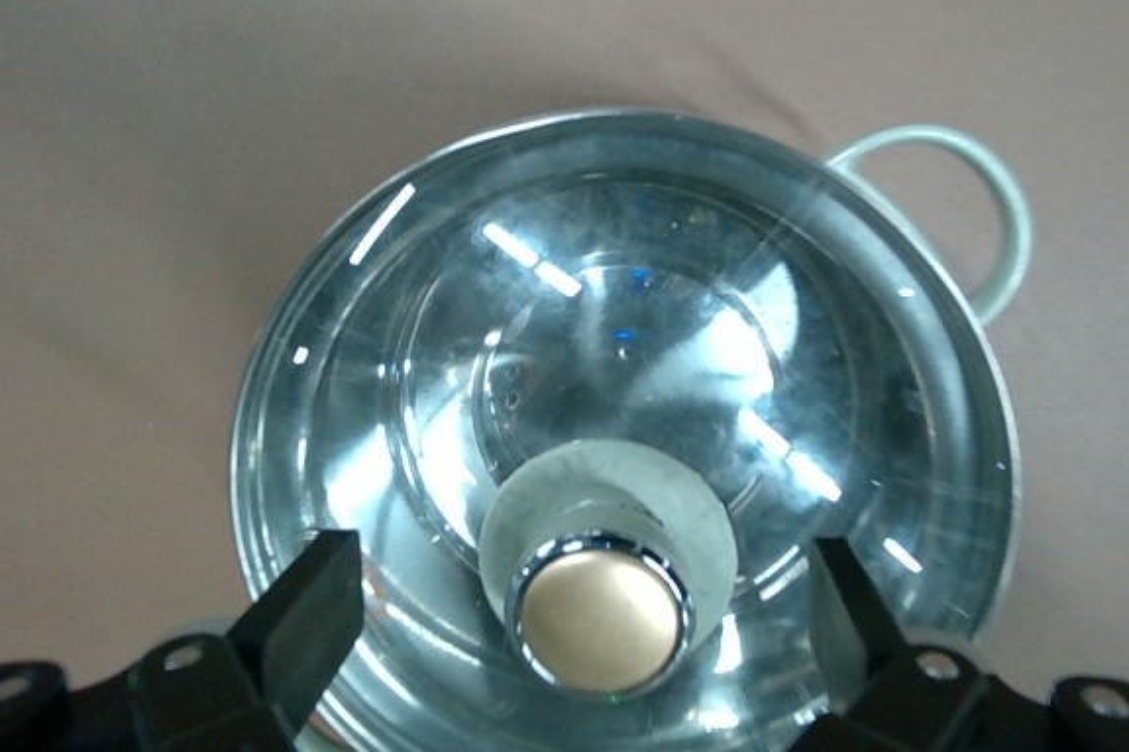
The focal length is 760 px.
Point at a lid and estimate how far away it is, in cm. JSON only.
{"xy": [609, 358], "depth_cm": 34.1}
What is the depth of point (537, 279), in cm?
32.6
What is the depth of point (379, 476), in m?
0.284
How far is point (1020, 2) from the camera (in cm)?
33.3
